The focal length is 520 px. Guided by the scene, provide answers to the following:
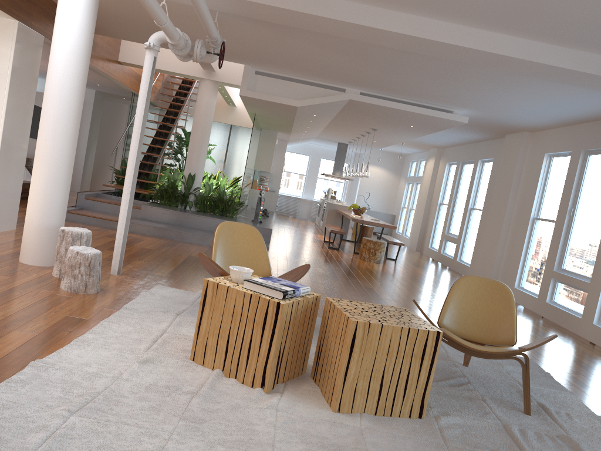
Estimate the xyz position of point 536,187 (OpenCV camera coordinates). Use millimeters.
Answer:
(3663, -587, 8071)

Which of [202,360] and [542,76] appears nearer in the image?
[202,360]

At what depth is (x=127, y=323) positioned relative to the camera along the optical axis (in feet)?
11.8

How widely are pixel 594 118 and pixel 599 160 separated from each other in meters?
0.54

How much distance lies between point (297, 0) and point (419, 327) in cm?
306

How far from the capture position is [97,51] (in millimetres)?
7655

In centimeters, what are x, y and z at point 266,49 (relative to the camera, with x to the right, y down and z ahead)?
(-42, -217, 641)

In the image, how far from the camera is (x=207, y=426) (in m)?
2.39

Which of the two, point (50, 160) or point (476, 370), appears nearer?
point (476, 370)

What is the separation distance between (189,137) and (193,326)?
28.5 ft

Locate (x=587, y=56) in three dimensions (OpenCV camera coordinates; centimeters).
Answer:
(255, -150, 463)

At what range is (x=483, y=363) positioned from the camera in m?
4.29

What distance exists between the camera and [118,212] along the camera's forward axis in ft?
26.9

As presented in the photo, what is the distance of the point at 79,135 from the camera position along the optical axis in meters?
11.8

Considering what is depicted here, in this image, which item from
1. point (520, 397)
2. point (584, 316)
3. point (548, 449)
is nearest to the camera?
point (548, 449)

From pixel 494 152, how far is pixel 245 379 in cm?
840

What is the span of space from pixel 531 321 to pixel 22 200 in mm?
8093

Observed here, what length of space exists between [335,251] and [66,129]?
6.28m

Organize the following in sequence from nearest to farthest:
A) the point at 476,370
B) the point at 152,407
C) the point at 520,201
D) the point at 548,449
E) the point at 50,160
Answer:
1. the point at 152,407
2. the point at 548,449
3. the point at 476,370
4. the point at 50,160
5. the point at 520,201

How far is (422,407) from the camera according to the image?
2.94 metres

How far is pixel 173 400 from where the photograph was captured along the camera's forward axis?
2.58 metres

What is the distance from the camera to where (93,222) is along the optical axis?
25.0ft

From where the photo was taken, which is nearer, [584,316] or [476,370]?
[476,370]
